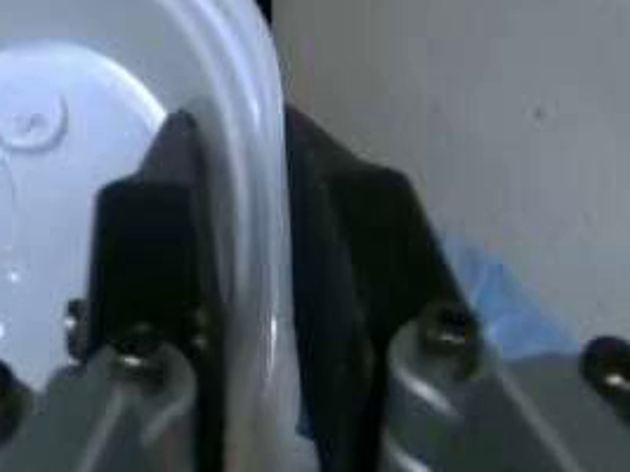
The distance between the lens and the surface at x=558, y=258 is 32.5 centimeters.
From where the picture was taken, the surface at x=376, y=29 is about 33.5 centimeters away.
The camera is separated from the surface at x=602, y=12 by 27.5 centimeters.
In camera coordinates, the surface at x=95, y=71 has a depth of 15.3 centimeters.
